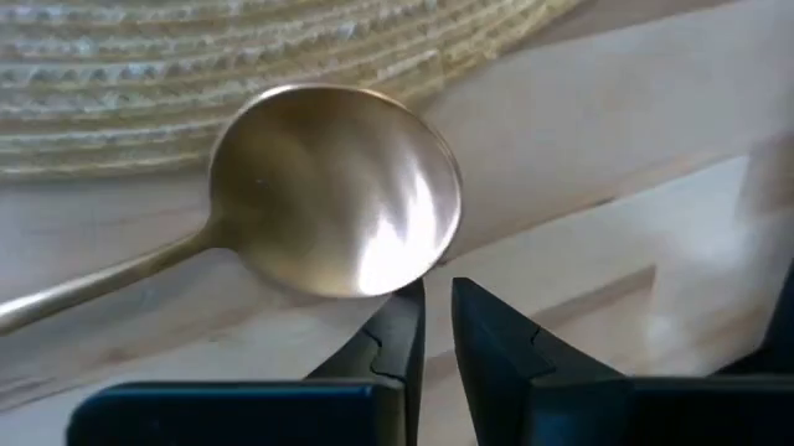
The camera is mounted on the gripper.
Q: In the camera image, the spoon seen at (335, 175) is present on which side of the handle seen at (22, 310): left or right?
A: right
Q: A person stands opposite the camera, facing it. Is 'reach left from the spoon seen at (335, 175)' the right advice for getting the handle seen at (22, 310)?
A: no
Q: Using top-left origin pixel coordinates, which of the handle seen at (22, 310) or the spoon seen at (335, 175) has the maximum vertical coordinate?
A: the handle
